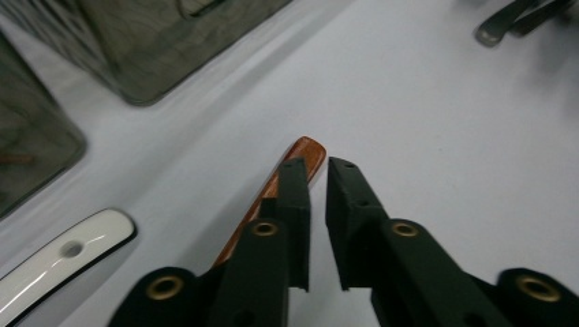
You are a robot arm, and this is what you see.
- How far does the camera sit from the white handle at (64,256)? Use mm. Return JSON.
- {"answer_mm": 98}
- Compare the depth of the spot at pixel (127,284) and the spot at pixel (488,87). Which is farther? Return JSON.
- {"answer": "spot at pixel (488,87)"}
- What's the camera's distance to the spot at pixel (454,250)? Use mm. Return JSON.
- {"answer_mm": 133}
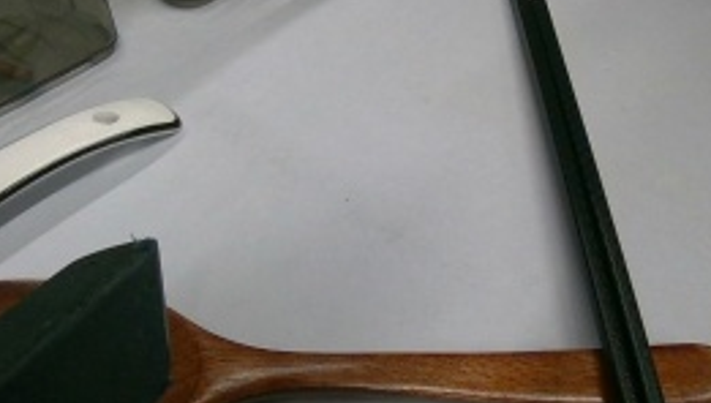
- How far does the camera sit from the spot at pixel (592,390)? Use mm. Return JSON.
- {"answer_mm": 129}
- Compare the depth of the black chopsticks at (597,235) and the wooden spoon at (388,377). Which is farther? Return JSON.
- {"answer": "black chopsticks"}
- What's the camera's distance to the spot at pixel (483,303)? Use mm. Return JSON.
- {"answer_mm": 150}
